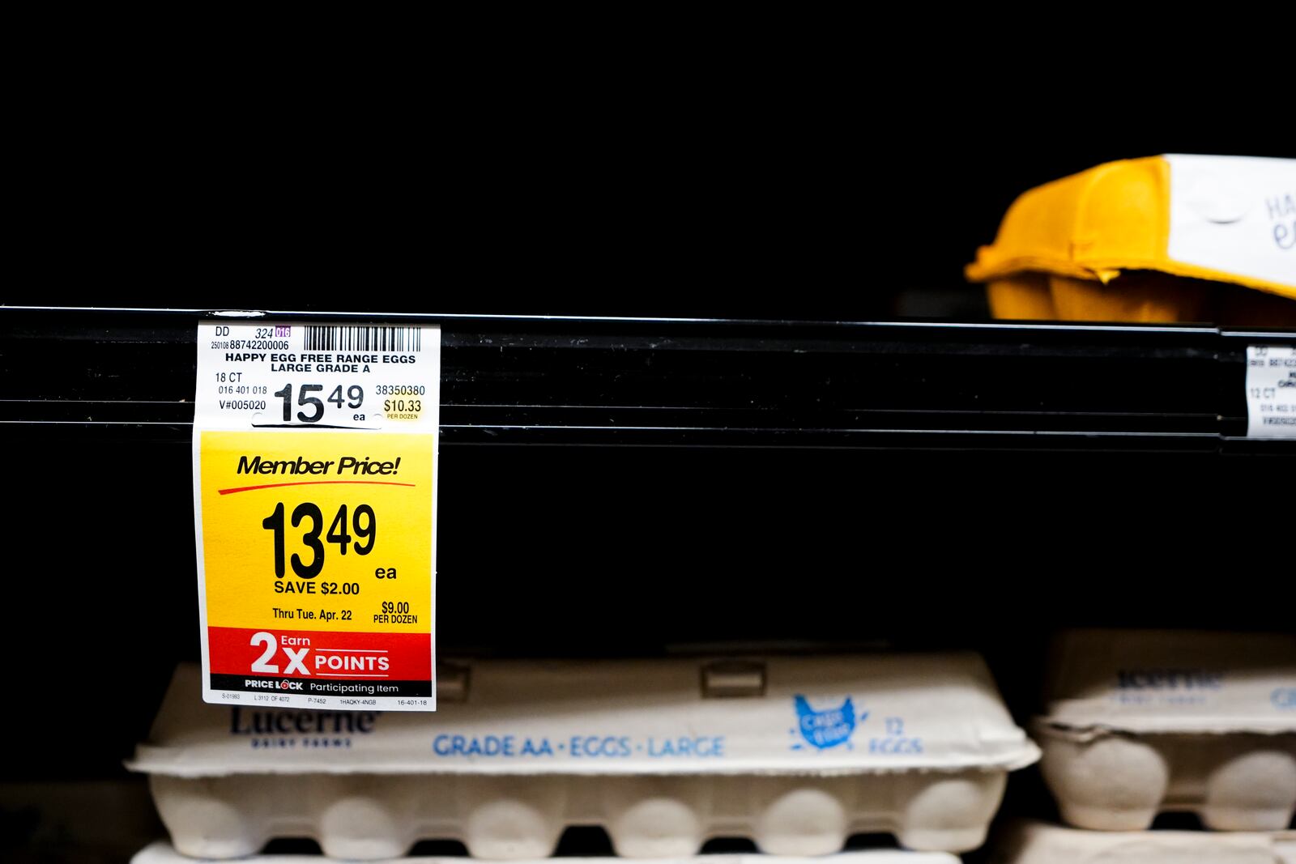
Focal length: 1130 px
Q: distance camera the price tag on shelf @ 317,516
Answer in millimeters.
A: 326 mm.
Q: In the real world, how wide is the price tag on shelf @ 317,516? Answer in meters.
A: 0.068 m.
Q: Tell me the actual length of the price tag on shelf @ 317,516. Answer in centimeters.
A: 11.0 cm.
